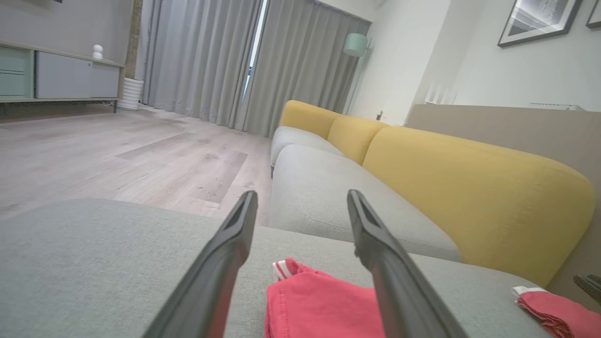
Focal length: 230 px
What distance is there between point (87, 267) and the garment at (319, 305)? (Unit: millimeters)
243 millimeters

Say whether the garment at (319, 305) sits closer to the lens than point (537, 212) does.
yes

distance from camera to point (87, 267)? (Unit: millimeters)
231 millimeters

I need to know: is point (467, 20) over 900 millimeters from the camera?
yes

